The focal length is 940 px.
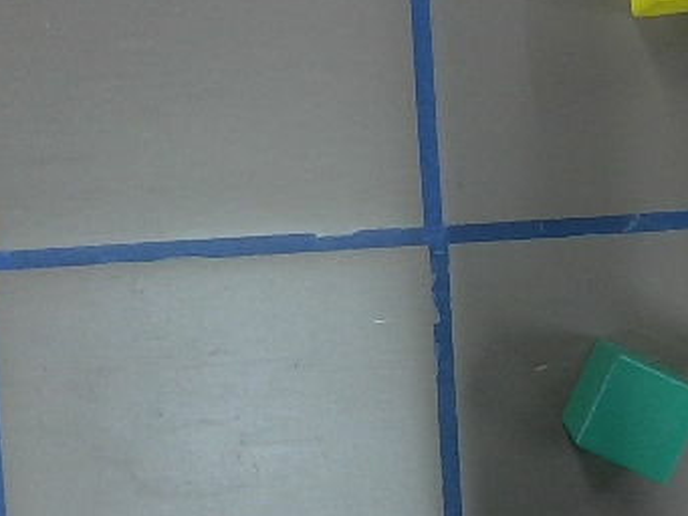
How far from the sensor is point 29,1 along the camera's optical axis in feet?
1.606

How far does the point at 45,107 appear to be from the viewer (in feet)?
1.620

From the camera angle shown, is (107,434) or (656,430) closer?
(656,430)

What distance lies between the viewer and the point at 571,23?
1.543 feet

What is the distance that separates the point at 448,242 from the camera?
48.5cm

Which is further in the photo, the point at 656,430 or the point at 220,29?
the point at 220,29

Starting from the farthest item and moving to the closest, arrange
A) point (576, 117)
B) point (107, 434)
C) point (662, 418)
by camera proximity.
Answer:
point (107, 434) → point (576, 117) → point (662, 418)

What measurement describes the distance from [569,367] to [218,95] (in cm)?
23.1

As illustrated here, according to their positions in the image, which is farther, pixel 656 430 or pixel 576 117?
pixel 576 117

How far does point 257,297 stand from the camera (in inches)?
19.49

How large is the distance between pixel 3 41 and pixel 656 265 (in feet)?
1.165

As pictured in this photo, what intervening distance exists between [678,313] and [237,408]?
23.8 centimetres

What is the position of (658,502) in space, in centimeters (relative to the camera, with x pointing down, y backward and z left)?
(13.1, -48.9, -16.8)

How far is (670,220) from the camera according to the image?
18.72 inches

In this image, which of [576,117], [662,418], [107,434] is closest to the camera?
[662,418]

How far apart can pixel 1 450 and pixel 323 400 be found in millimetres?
170

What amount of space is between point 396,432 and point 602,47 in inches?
8.99

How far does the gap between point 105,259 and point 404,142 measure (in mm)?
166

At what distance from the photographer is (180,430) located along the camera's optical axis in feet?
1.654

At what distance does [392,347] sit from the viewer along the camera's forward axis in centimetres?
49.2

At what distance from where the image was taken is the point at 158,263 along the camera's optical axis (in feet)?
1.631

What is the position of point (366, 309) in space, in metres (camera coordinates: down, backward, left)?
(0.027, -0.491, -0.012)

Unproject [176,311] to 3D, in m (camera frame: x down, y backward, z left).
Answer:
(0.028, -0.499, 0.086)
